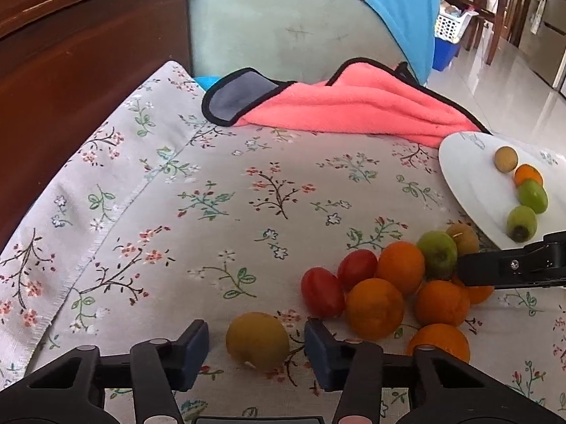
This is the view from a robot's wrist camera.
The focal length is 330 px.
Is the pink cloth at (x=348, y=107) at a smaller or larger distance from the camera than the yellow-brown fruit at (x=257, y=340)? Say closer or farther. Farther.
quick one: does the dark wooden board at (x=14, y=118) move right or left to get to the pink cloth at (x=348, y=107)? Right.
With respect to the green fruit at (x=439, y=253), what is the relative position of the pink cloth at (x=348, y=107) along the camera's left/right, up/down and forward/back axes? Left: 20 millimetres, up: 139 millimetres and forward: 118 millimetres.
If someone slid the green fruit at (x=439, y=253) over to the yellow-brown fruit at (x=257, y=340), would it travel up or down in the frame? Down.
How should the yellow-brown fruit at (x=257, y=340) be displaced, using the camera's left/right, up/down and forward/back directions, so that it sits where the dark wooden board at (x=14, y=118) is? Left: 156 millimetres, up: 125 millimetres and forward: 11 millimetres.
For grasp planning: is the width of the yellow-brown fruit at (x=257, y=340) less than 20 millimetres? (Y/N) N.
